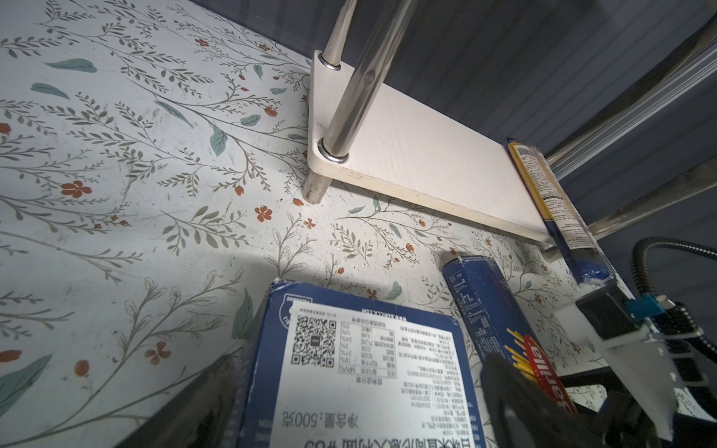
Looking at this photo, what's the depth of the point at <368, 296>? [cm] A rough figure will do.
25 centimeters

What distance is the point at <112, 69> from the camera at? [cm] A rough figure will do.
24 centimeters

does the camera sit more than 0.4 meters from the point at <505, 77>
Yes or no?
yes

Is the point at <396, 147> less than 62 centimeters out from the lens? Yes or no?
yes

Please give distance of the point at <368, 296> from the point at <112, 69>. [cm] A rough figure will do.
32 centimeters

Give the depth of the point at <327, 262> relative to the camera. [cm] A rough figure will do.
25 centimeters

